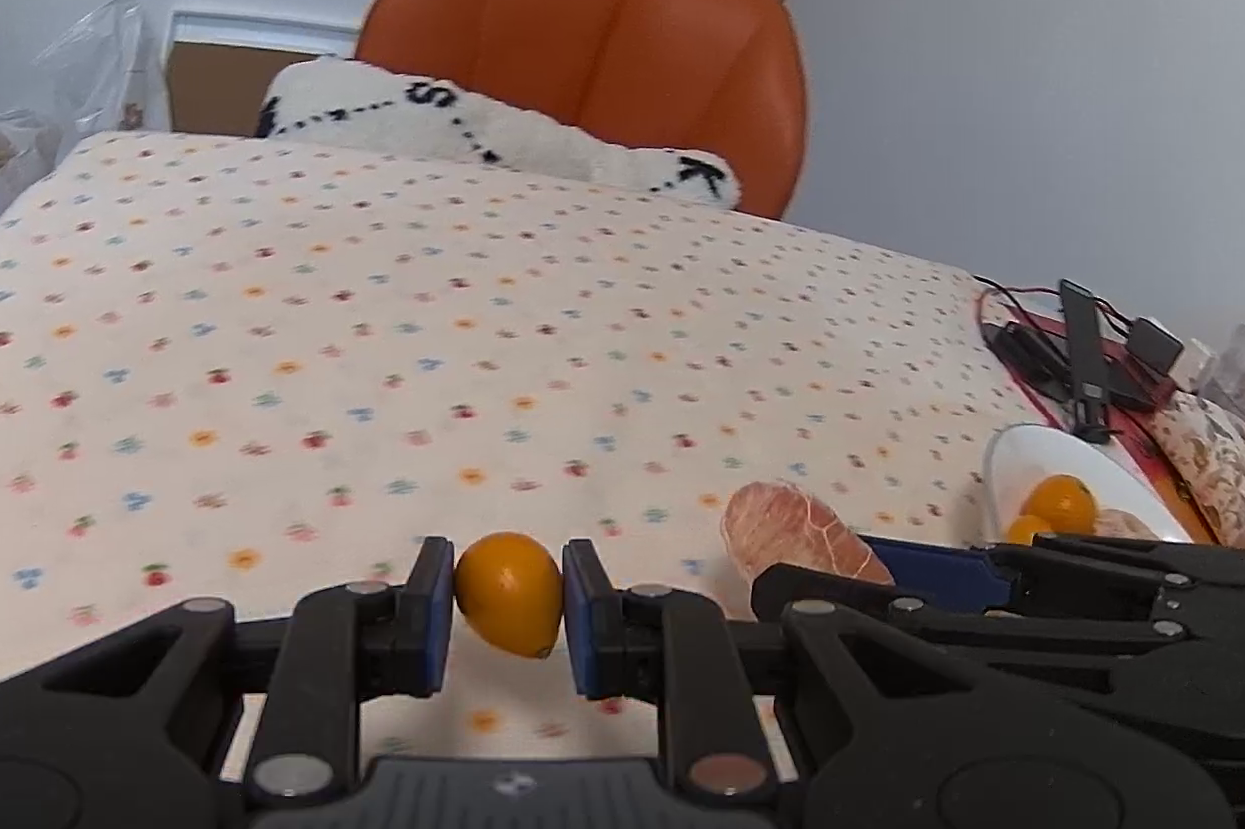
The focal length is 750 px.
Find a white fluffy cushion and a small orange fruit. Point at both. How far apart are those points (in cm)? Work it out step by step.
White fluffy cushion: at (501, 133), depth ≈ 68.5 cm
Small orange fruit: at (510, 592), depth ≈ 14.3 cm
Difference in the image plane ≈ 27.9 cm
Depth difference = 68.5 - 14.3 = 54.2 cm
Total distance = √(difference in the image plane² + depth difference²) = √(27.9² + 54.2²) = 61.0 cm
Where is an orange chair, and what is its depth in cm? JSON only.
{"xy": [601, 33], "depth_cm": 74.8}
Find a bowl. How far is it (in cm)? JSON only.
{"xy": [1040, 452], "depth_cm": 30.1}
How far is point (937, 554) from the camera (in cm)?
18.1
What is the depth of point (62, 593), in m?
0.167
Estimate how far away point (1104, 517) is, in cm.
29.1
